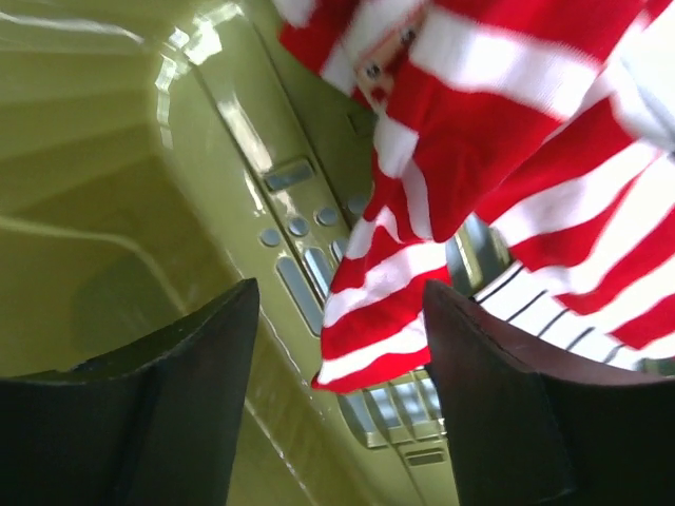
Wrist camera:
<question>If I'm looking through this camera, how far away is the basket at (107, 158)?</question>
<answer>About 0.159 meters.</answer>
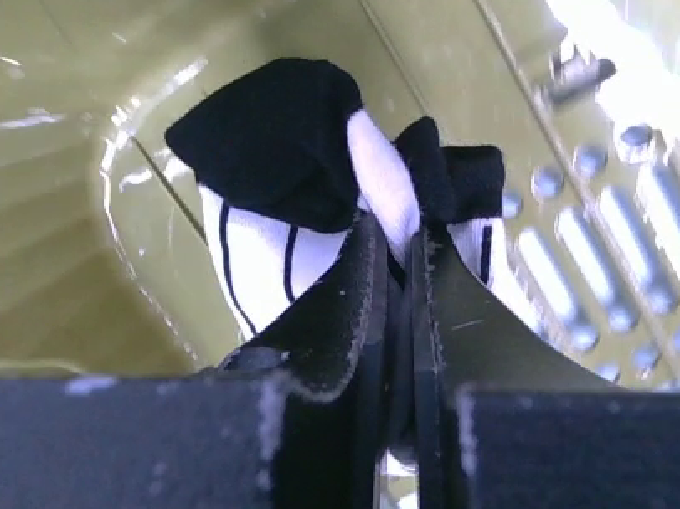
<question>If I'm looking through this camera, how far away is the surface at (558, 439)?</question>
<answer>About 0.033 meters.</answer>
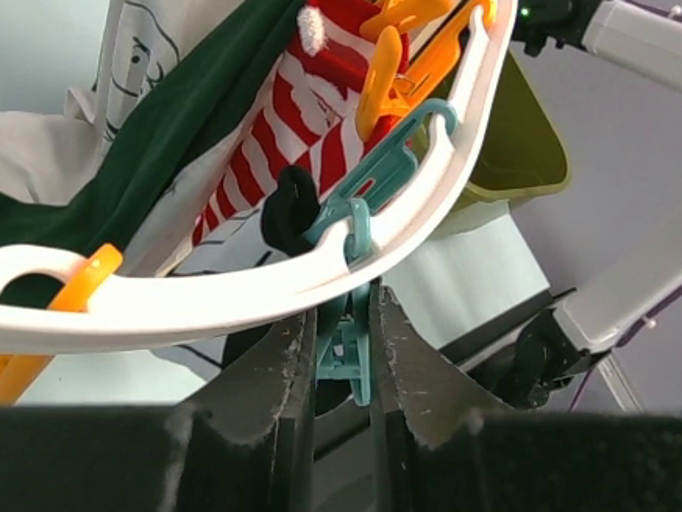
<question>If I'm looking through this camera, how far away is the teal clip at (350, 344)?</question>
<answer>About 0.141 meters.</answer>
